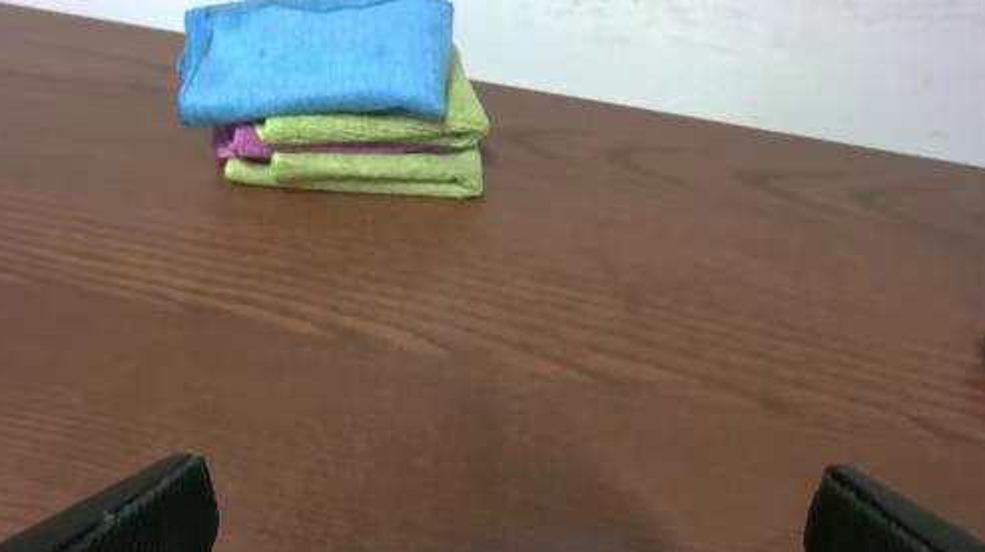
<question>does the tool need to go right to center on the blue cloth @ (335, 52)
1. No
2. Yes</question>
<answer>1</answer>
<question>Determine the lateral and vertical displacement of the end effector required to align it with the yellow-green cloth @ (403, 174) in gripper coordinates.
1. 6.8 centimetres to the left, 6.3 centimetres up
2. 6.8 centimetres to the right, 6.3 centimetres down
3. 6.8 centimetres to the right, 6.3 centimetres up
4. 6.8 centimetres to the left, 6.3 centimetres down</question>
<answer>4</answer>
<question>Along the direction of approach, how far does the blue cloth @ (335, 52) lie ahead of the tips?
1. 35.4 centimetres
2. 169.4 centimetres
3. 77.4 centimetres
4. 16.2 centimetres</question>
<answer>1</answer>
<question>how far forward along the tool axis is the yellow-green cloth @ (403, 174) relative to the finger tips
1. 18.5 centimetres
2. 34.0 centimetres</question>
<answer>2</answer>
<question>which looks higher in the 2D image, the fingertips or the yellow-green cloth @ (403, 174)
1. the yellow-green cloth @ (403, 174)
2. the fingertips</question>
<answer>1</answer>
